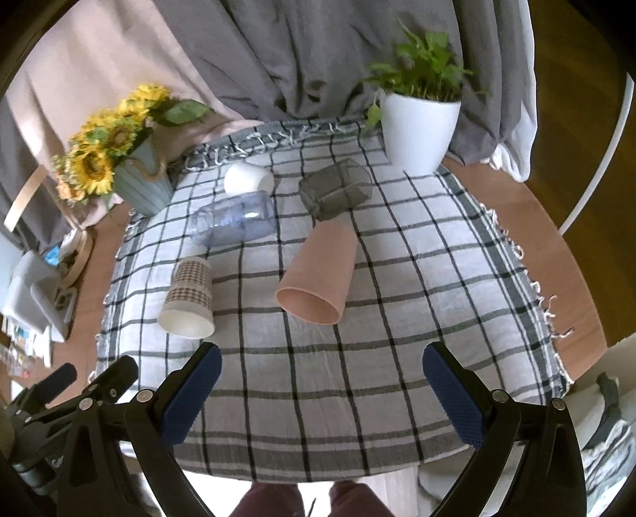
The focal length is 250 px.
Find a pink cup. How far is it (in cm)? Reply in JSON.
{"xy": [318, 278], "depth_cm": 23.4}
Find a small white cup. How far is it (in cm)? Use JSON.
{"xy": [249, 179], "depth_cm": 35.2}
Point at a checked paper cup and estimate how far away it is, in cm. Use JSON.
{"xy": [189, 296], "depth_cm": 25.1}
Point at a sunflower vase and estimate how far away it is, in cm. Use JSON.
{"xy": [139, 183], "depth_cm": 35.6}
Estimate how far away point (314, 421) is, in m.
0.22
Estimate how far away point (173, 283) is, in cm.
26.6
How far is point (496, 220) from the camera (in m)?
0.33
